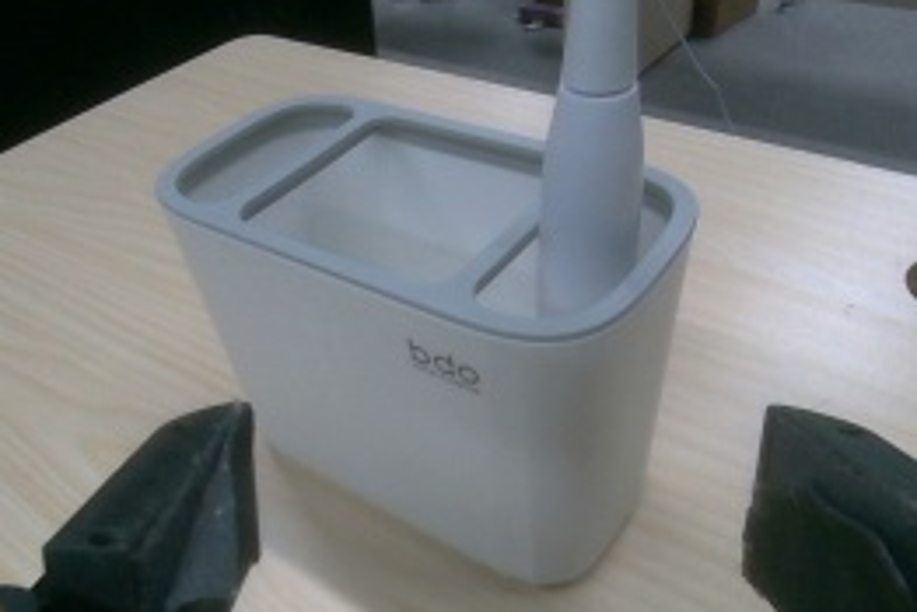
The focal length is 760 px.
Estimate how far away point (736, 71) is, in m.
1.932
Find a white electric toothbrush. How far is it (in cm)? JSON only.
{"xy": [596, 145], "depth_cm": 16.1}
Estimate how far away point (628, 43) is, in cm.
15.3
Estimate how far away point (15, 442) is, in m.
0.314
